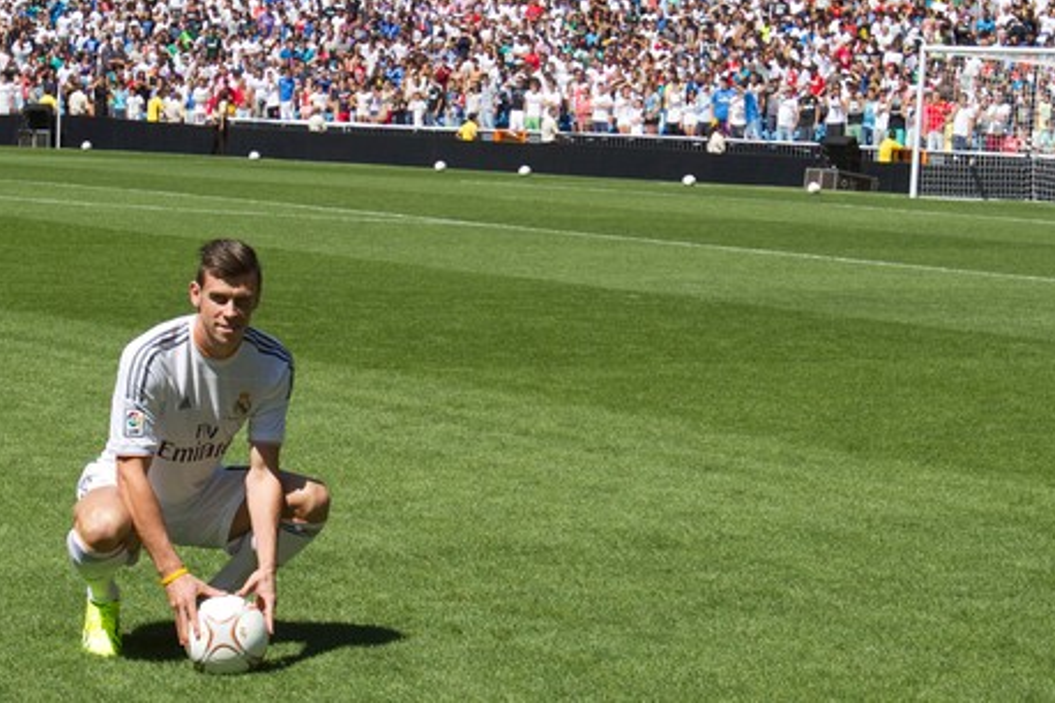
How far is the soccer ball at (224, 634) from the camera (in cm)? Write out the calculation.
Edge pixels: (190, 639), (269, 639)
Physical size: about 21.8 cm
Apparent size = 269 - 190 = 79 px
Focal length: about 2400 px
Depth = focal length * physical size / apparent size = 2400 * 21.8 / 79 = 662.3 cm
